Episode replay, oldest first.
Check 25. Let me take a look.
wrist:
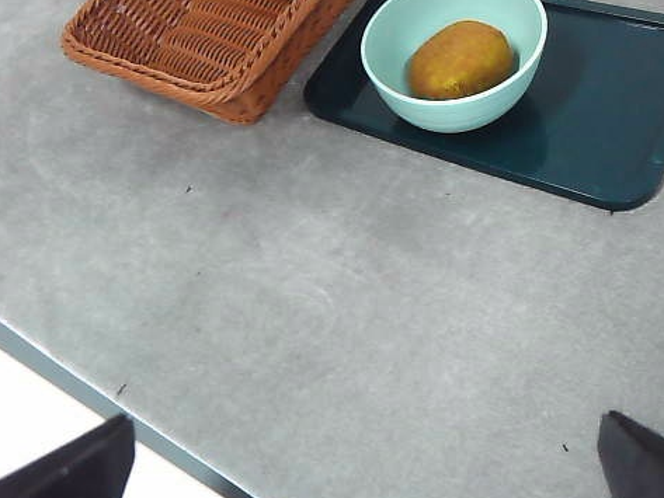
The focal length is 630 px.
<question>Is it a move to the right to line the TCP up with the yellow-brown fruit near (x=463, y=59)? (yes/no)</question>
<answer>Yes</answer>
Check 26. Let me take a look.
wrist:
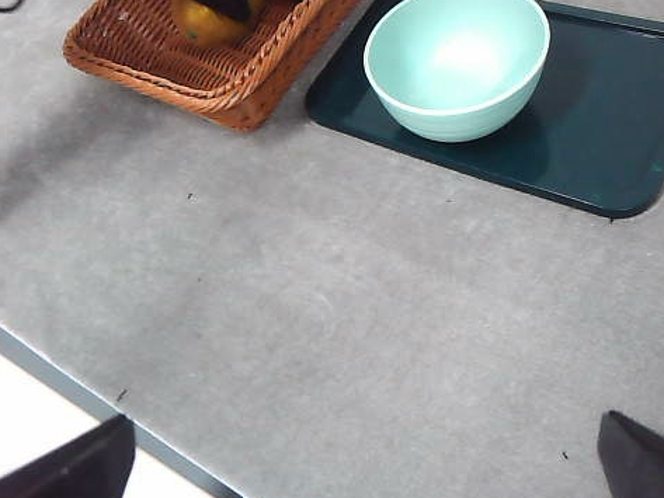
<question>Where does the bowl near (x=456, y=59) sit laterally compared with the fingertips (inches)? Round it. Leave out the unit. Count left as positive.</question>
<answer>-3</answer>
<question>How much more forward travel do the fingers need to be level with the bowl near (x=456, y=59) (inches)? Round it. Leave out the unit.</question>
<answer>15</answer>
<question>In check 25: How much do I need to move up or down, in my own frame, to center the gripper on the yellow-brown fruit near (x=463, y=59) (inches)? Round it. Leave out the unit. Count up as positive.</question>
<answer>+2</answer>
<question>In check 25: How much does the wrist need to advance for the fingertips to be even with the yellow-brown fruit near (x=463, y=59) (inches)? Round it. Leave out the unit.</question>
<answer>13</answer>
